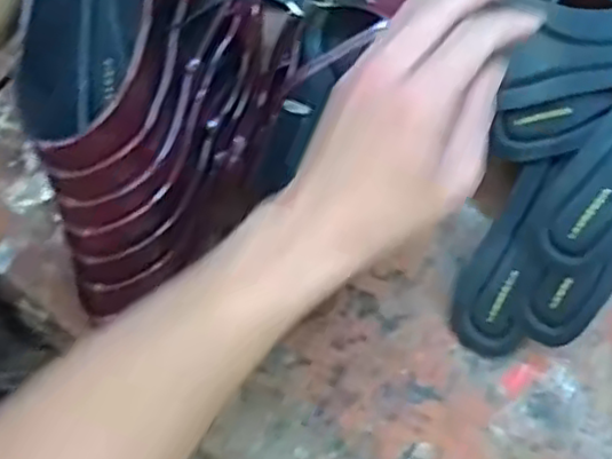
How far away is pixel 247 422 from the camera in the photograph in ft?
1.748

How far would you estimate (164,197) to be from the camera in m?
0.463

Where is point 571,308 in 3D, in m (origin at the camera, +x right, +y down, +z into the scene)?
(0.168, 0.051, 0.458)

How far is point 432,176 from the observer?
0.336 metres

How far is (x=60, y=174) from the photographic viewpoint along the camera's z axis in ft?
1.390

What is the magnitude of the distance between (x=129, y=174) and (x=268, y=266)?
0.431ft

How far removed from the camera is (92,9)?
453 mm

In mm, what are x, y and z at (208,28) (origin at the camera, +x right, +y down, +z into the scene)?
(-57, -124, 457)

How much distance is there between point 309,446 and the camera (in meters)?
0.511

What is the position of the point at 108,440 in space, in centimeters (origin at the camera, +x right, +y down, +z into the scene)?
(-7.5, 8.2, 34.6)

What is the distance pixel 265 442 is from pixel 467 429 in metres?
0.128

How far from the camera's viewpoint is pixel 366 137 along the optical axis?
1.070 ft

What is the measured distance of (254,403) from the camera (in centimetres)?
53.3

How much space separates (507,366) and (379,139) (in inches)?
9.32

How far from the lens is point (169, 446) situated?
1.169 ft
